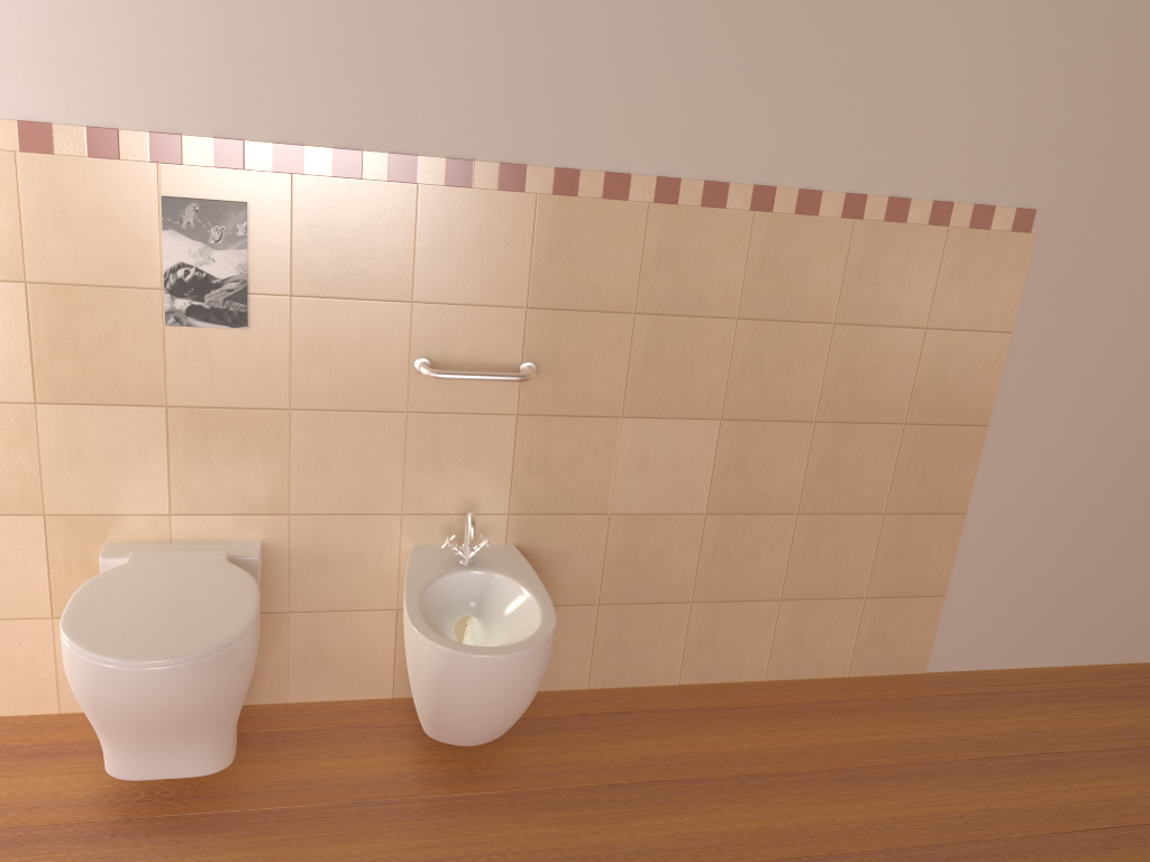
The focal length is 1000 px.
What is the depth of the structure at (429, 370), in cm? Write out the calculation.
Endpoints: (414, 367), (535, 372)
Physical size ≈ 28.5 cm
Apparent size = √((535 - 414)² + (372 - 367)²) = 121 px
Distance = focal length · physical size / apparent size = 1000 · 28.5 / 121 = 235.5 cm
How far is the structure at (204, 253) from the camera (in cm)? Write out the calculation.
Endpoints: (204, 199), (204, 326)
Physical size ≈ 27.3 cm
Apparent size = 326 - 199 = 127 px
Distance = focal length · physical size / apparent size = 1000 · 27.3 / 127 = 215.0 cm
